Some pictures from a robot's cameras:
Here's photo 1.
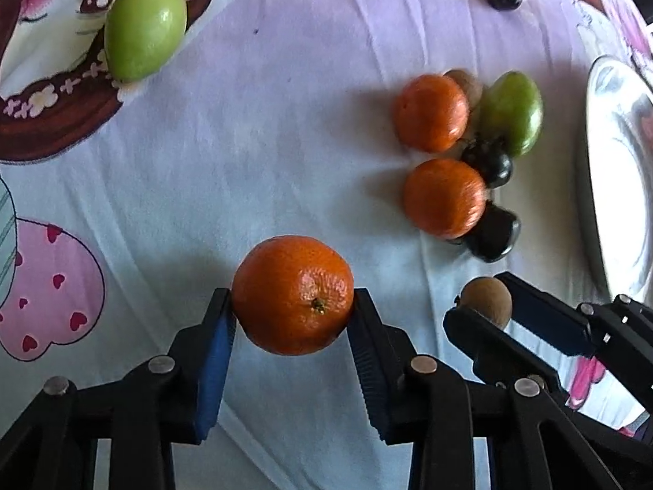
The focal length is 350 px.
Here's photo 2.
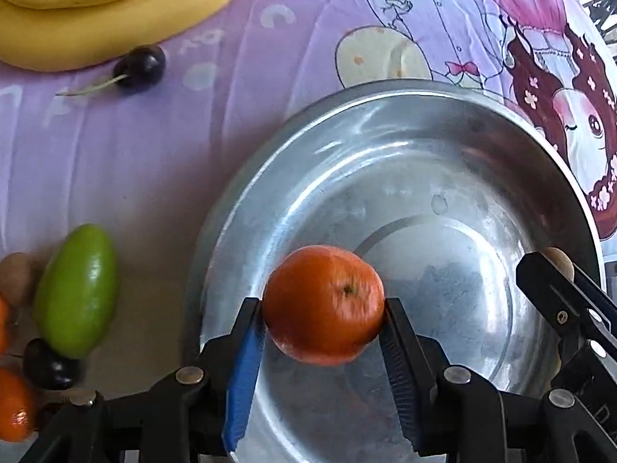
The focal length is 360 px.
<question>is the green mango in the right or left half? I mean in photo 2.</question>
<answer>left</answer>
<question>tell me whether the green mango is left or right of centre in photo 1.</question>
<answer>right</answer>
